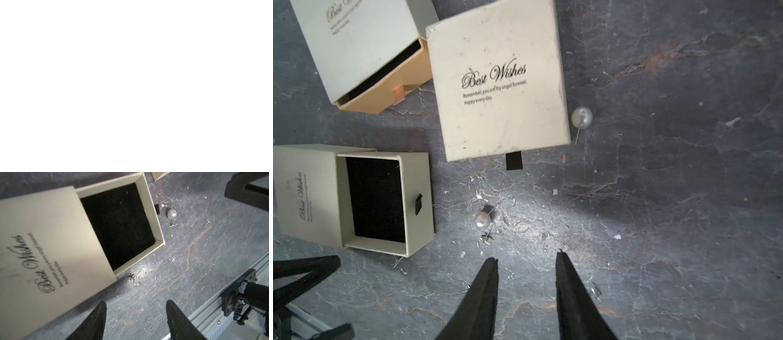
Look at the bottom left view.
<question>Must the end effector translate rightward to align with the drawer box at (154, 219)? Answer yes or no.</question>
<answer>Yes</answer>
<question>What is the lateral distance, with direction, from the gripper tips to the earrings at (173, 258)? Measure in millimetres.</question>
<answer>66 millimetres to the right</answer>
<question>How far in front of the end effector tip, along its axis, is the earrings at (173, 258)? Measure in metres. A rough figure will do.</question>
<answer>0.08 metres</answer>
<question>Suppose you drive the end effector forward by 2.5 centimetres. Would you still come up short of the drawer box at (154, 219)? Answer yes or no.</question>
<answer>Yes</answer>
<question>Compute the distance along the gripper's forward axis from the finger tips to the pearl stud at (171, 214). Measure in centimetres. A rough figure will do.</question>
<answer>9 centimetres</answer>
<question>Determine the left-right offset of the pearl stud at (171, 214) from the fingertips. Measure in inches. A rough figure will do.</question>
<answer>2 inches to the right</answer>
